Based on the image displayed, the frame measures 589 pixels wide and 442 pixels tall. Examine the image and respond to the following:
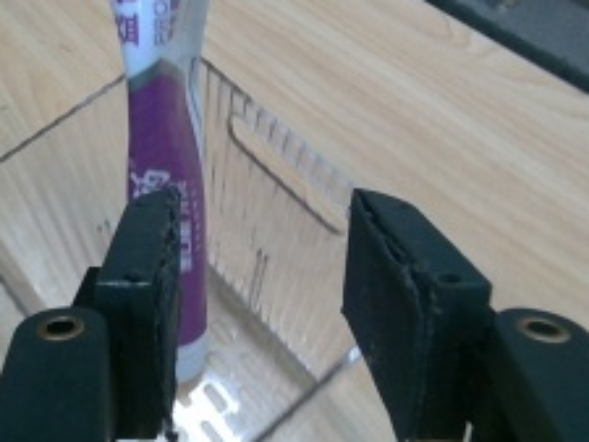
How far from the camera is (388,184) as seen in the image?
0.307 metres

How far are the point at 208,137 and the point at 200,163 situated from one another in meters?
0.013

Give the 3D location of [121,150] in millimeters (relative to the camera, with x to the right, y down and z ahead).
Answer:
(-60, -24, 190)

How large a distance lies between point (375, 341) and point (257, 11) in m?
0.321

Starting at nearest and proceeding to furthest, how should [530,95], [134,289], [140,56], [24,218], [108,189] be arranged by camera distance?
1. [134,289]
2. [140,56]
3. [24,218]
4. [108,189]
5. [530,95]

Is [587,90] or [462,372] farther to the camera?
[587,90]

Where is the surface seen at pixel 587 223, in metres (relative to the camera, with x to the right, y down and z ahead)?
(0.146, 0.001, 0.309)

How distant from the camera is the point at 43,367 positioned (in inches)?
2.32

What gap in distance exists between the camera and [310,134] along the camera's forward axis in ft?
1.046

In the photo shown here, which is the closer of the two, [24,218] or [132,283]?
[132,283]

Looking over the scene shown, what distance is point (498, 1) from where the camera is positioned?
4.469 feet

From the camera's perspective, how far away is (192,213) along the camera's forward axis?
0.184 meters

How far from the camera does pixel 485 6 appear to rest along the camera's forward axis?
1347 mm

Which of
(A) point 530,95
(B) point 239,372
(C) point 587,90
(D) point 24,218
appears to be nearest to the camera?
(D) point 24,218

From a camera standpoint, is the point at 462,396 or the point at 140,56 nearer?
the point at 462,396

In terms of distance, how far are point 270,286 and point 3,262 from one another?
4.03 inches

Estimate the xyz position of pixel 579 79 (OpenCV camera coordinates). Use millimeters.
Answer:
(579, -292, 1243)

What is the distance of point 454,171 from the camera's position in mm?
317

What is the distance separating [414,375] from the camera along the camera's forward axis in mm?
79

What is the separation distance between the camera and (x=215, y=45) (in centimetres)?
34.9

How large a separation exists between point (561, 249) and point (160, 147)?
220 mm

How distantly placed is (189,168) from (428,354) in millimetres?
114

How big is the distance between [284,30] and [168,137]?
0.746 ft
